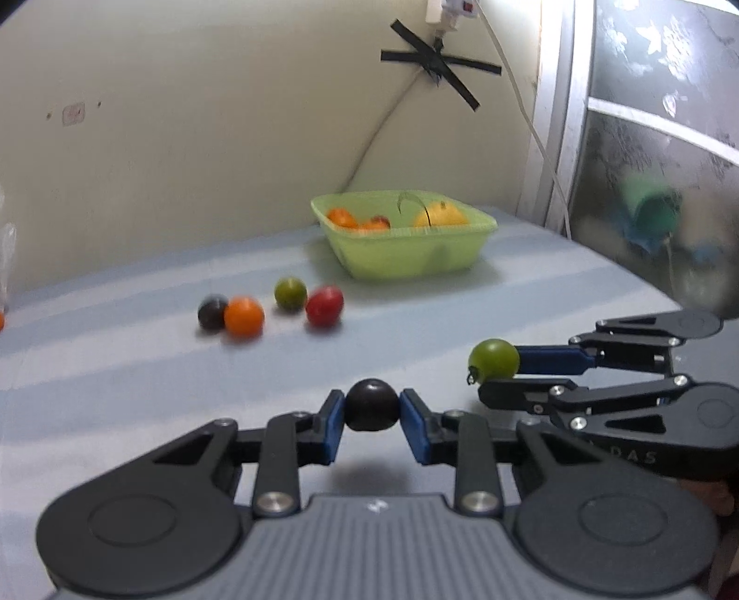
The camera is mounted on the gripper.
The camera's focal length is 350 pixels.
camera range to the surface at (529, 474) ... 7.2 cm
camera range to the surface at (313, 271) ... 34.0 cm
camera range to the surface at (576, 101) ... 48.3 cm
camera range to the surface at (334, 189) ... 47.2 cm
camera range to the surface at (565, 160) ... 55.3 cm
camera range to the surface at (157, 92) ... 29.9 cm
